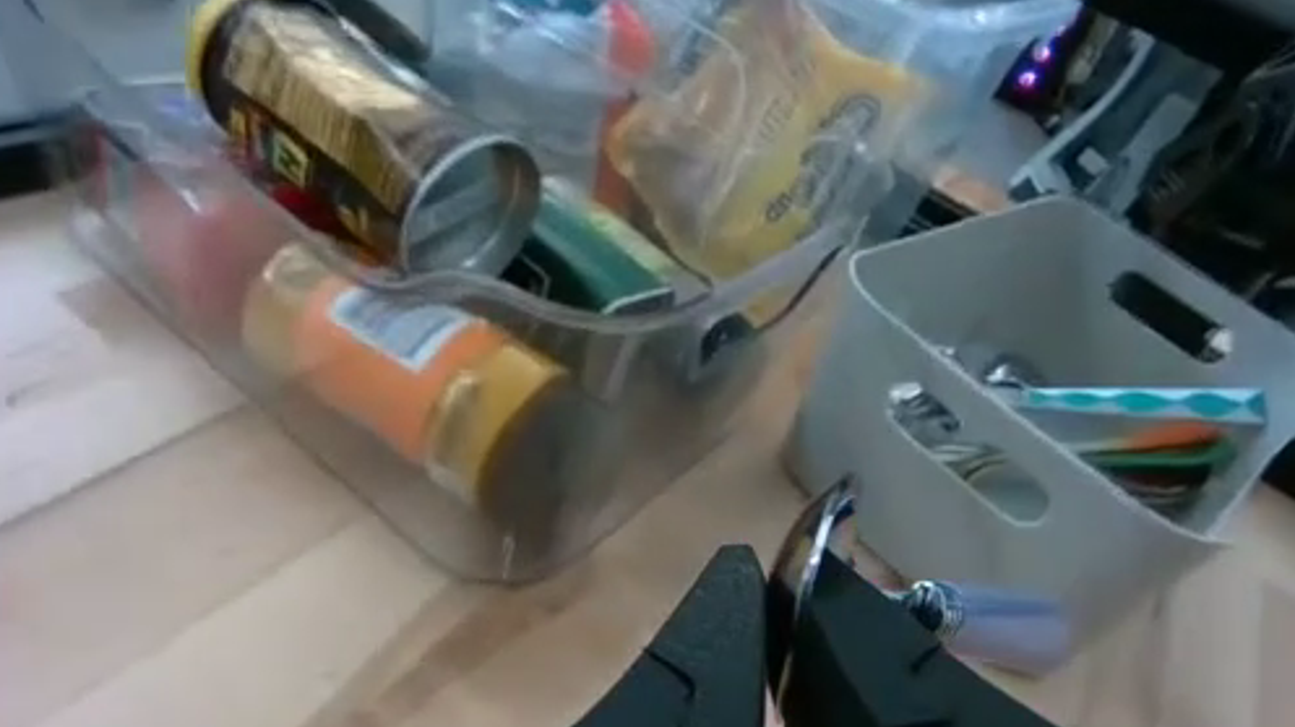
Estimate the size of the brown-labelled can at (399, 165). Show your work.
True span ≈ 11.4 cm
Edges: (193, 17), (517, 250)
Apparent span = sqrt((517 - 193)^2 + (250 - 17)^2) = 399 px
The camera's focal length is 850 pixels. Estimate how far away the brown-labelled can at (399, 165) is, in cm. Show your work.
Distance from the camera = focal length * true span / apparent span = 850 * 11.4 / 399 = 24.3 cm
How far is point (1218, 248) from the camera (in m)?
0.383
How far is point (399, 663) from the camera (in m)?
0.215
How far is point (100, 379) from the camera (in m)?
0.249
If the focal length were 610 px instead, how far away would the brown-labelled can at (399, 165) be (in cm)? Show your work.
Distance from the camera = focal length * true span / apparent span = 610 * 11.4 / 399 = 17.4 cm
